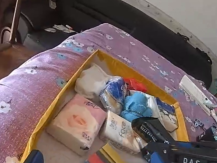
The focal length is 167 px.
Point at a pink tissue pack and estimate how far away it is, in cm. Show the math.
Location: (77, 125)
Edges: (59, 111), (96, 136)
Size in the image = √((96 − 59)² + (136 − 111)²) = 45 px
Real size ≈ 5.5 cm
Distance = focal length × real size / size in the image = 167 × 5.5 / 45 = 20.4 cm
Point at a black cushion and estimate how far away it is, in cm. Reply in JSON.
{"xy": [125, 14], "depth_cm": 142.7}
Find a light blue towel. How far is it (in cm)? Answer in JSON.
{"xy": [136, 106], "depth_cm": 26.8}
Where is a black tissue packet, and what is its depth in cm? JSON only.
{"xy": [149, 128], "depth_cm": 24.1}
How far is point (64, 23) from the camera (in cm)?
144.0
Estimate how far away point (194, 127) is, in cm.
43.2
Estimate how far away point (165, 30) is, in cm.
148.4
